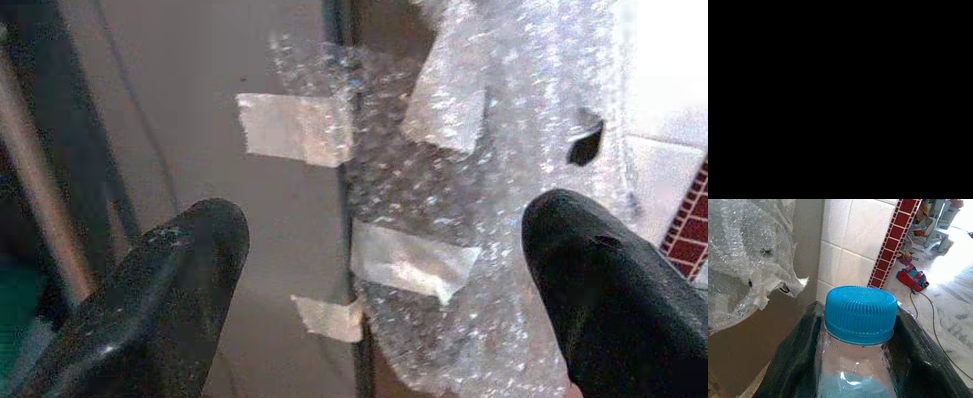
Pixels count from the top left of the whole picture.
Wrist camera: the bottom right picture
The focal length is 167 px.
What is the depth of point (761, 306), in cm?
39.7
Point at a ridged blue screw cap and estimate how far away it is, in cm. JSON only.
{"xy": [860, 313], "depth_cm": 6.0}
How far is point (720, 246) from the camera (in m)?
0.28
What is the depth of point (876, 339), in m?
0.07
